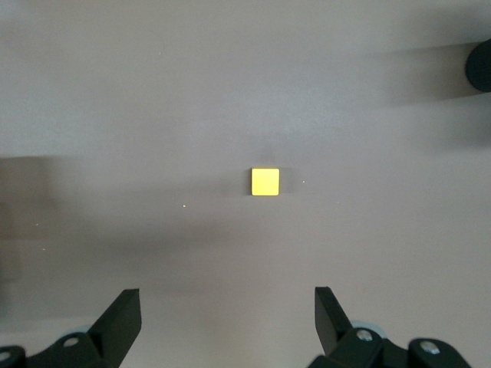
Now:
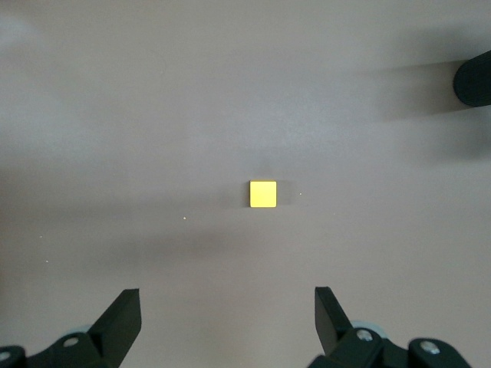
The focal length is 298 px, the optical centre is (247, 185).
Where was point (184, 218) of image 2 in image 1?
[184, 206]
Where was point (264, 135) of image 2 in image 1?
[266, 120]
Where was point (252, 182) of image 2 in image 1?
[254, 170]
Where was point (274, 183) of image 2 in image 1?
[276, 170]
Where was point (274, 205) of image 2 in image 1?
[276, 193]
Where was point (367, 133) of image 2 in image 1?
[374, 119]
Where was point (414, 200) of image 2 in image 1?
[420, 189]
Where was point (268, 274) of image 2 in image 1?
[269, 263]
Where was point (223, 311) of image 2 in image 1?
[224, 300]
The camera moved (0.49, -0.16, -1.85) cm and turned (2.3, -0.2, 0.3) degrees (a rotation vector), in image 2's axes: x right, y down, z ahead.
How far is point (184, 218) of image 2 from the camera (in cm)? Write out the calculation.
Match in image 1: (184, 206)
Lens distortion: small
Corrected for the turn = (184, 206) rotated by (-2.3, 0.2, -0.3) degrees = (185, 218)
Disparity in x = 185 - 184 = 1 px, too small to triangulate
Estimated depth ≈ 62.4 cm
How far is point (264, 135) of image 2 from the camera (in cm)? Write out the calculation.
Match in image 1: (266, 120)
Lens distortion: small
Corrected for the turn = (266, 120) rotated by (-2.3, 0.2, -0.3) degrees = (267, 132)
Disparity in x = 267 - 264 = 3 px, too small to triangulate
Estimated depth ≈ 60.2 cm
